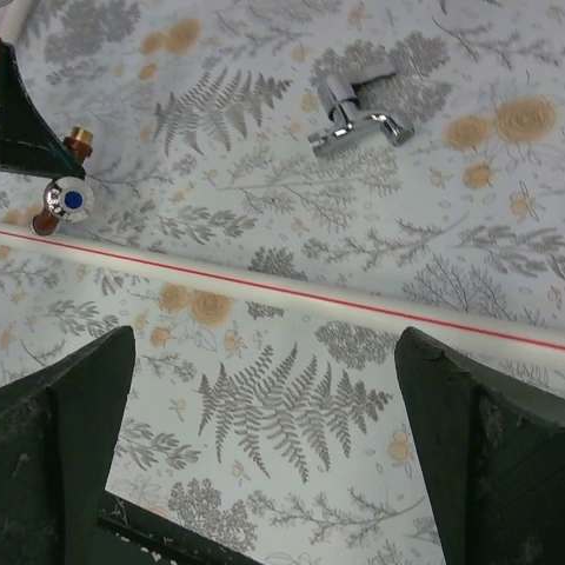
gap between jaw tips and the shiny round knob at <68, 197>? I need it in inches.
13.4
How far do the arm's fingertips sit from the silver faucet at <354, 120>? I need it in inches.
11.0
